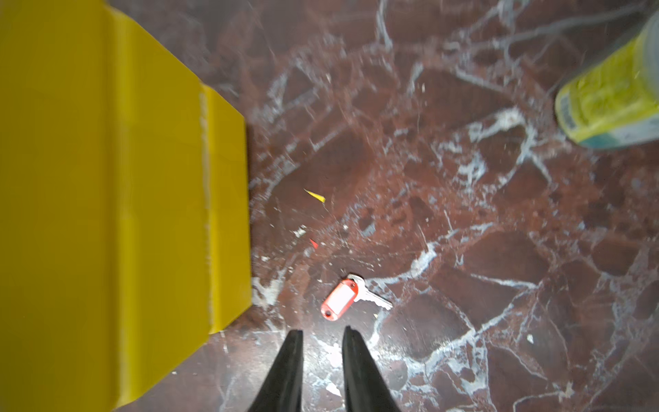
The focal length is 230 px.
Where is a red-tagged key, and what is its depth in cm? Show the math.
Location: (342, 296)
Endpoints: (324, 317), (355, 282)
Span in the image = √((355 − 324)² + (317 − 282)²) = 47 px
Real span ≈ 5.0 cm
Depth = focal length × real span ÷ span in the image = 230 × 5.0 ÷ 47 = 24.5 cm
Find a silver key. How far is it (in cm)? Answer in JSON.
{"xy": [365, 295], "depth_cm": 24.7}
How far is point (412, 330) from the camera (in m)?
0.238
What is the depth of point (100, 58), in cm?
11.7
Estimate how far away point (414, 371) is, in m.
0.236
